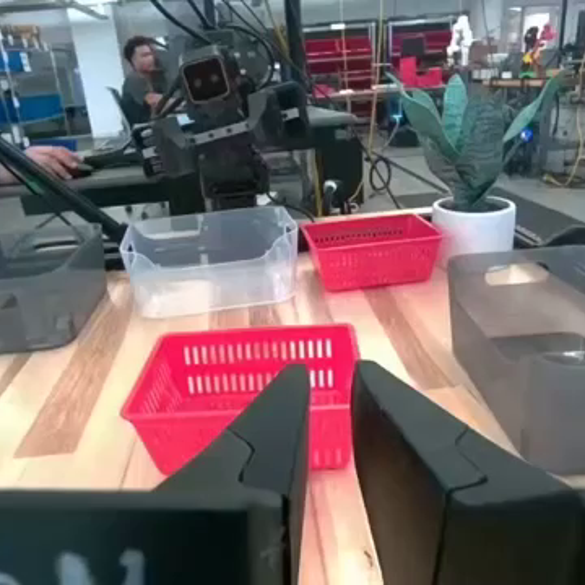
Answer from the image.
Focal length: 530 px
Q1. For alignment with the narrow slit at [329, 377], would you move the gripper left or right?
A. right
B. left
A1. A

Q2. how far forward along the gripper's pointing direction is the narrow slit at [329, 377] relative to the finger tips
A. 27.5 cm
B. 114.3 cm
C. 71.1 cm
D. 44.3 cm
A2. A

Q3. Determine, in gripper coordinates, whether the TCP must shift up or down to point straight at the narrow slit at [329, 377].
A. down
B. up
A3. A

